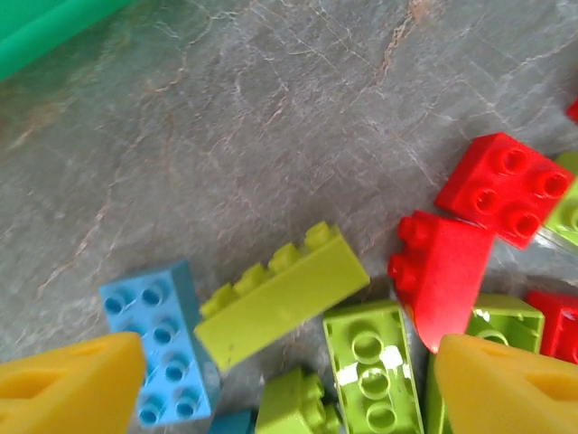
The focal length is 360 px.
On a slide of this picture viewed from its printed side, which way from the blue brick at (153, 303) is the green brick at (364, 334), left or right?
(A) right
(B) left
(A) right
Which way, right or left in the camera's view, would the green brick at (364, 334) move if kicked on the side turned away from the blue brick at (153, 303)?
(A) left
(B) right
(A) left
